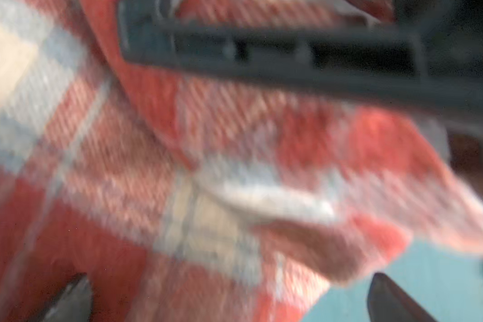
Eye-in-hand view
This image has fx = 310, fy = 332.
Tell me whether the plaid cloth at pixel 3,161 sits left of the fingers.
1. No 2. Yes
2

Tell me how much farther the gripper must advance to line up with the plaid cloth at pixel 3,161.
1.5 cm.

